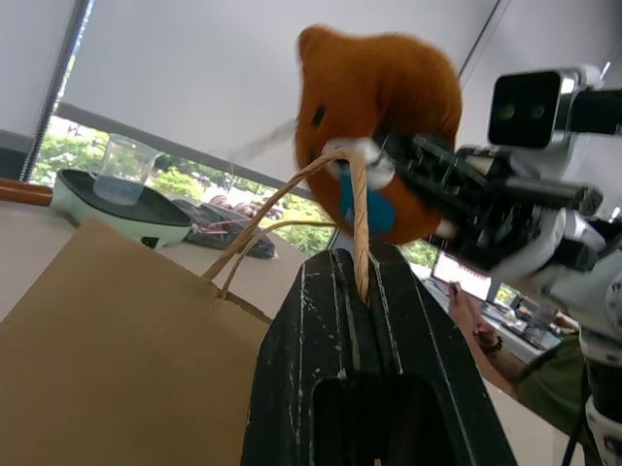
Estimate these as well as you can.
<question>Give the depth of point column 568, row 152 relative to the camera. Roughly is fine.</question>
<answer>I'd say 18 cm.</answer>
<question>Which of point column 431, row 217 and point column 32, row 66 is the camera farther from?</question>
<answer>Probably point column 32, row 66.</answer>
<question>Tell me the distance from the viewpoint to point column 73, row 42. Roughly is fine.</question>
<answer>Somewhere near 63 cm.</answer>
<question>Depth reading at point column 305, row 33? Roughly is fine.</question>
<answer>Somewhere near 17 cm.</answer>
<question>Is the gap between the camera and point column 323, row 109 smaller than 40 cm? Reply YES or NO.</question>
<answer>YES.</answer>
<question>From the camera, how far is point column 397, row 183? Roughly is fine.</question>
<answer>Somewhere near 16 cm.</answer>
